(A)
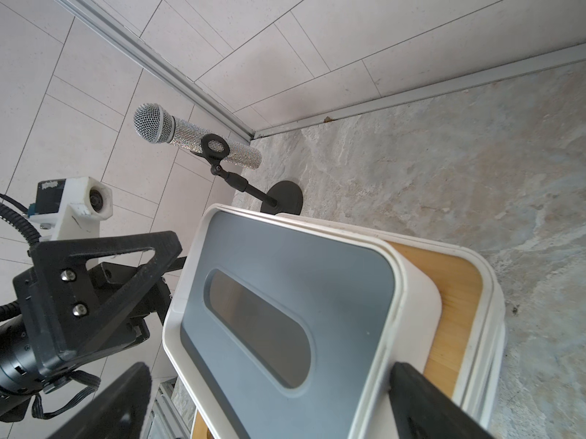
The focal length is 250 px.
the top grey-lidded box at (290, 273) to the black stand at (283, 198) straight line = 16.2in
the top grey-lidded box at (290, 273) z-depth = 5.7in
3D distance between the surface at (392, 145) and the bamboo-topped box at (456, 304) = 13.7in
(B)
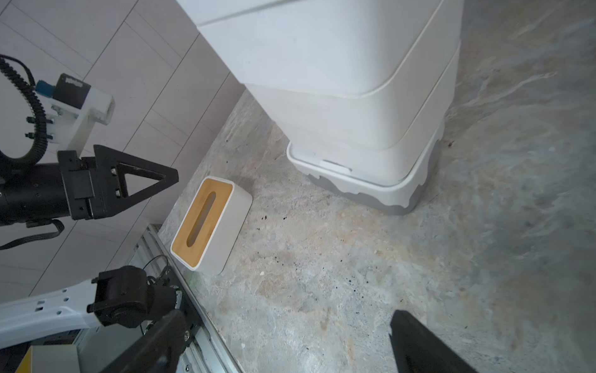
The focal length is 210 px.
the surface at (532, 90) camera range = 11.7in
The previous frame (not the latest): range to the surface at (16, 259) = 17.1in
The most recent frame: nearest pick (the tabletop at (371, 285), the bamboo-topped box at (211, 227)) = The tabletop
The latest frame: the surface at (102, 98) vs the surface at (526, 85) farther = The surface at (526, 85)
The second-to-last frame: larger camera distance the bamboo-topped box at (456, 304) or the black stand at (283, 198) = The black stand
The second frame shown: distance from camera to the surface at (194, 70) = 25.6in
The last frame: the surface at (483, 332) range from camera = 8.7in
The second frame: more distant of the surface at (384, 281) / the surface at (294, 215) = The surface at (294, 215)
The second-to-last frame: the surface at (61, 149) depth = 18.6in
